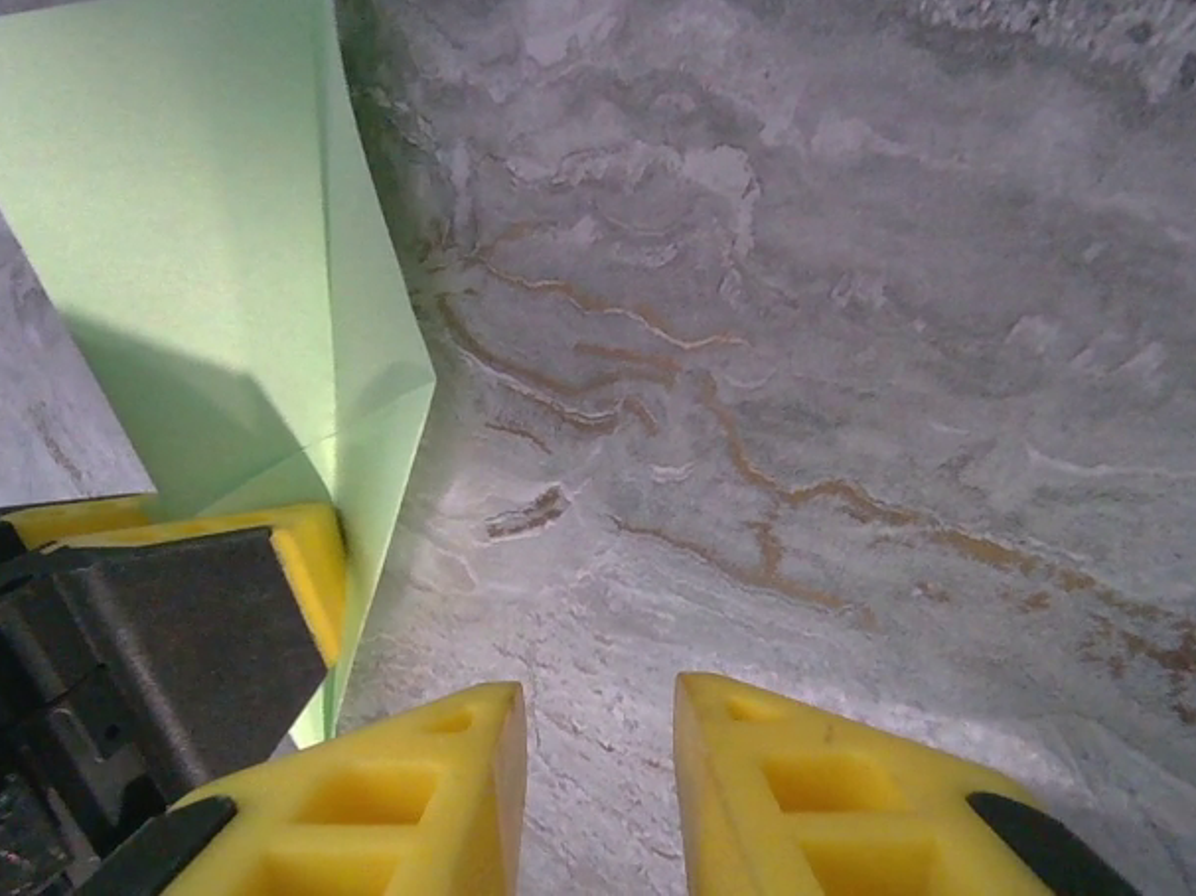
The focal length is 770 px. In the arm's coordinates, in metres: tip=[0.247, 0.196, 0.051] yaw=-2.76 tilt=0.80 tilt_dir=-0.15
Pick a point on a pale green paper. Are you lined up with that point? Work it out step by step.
Pale green paper: pixel (285, 304)
Where the gripper would land if lowered vertically: (759, 631)
Error right in the picture: about -0.118 m
Error up in the picture: about 0.059 m
Picture right, in the arm's axes = (cos(yaw), sin(yaw)) = (cos(-2.76), sin(-2.76)) = (-0.928, -0.372)
Picture up, in the arm's axes = (-sin(yaw), cos(yaw)) = (0.372, -0.928)
Move = error right * picture right + error up * picture up = -0.118 * (-0.928, -0.372) + 0.059 * (0.372, -0.928) = (0.131, -0.011) m
Goal = tip + move = (0.247, 0.196) + (0.131, -0.011) = (0.378, 0.185) m
Length of the move = sqrt(0.131^2 + (-0.011)^2) = 0.131 m
Lined up (within 0.02 m)? 0.131 >= 0.02, so no
